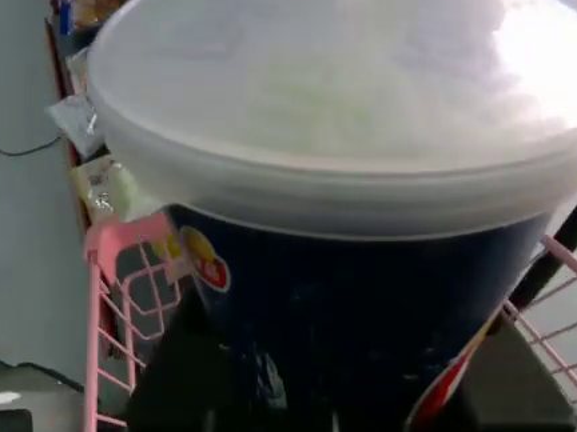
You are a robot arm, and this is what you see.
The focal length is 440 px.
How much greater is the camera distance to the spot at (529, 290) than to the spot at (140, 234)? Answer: 0.189 m.
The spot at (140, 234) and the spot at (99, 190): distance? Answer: 0.305 m.
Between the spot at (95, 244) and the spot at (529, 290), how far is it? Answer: 0.488 m.
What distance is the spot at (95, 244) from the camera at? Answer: 0.321 m.
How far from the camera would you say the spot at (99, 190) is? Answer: 0.607 m.
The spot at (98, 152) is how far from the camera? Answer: 0.693 m.
